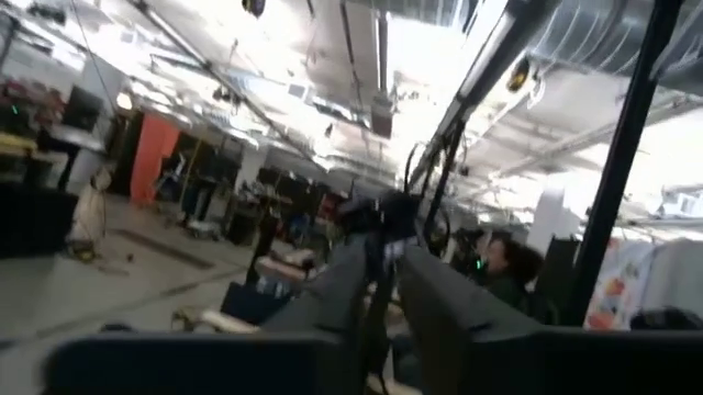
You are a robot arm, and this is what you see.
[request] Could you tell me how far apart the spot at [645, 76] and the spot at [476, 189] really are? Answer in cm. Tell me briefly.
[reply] Between the spot at [645, 76] and the spot at [476, 189], the distance is 474.1 cm.
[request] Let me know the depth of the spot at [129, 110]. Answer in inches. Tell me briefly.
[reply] The distance from the camera to the spot at [129, 110] is 193.7 in.
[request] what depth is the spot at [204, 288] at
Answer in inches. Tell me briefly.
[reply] The depth of the spot at [204, 288] is 142.3 in.
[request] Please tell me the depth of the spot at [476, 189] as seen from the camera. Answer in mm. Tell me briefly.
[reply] From the viewpoint of this photo, the spot at [476, 189] is 5271 mm away.
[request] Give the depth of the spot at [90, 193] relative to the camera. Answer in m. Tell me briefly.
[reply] From the lens, the spot at [90, 193] is about 3.566 m away.
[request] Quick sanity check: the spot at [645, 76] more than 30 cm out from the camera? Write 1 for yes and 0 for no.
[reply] 1
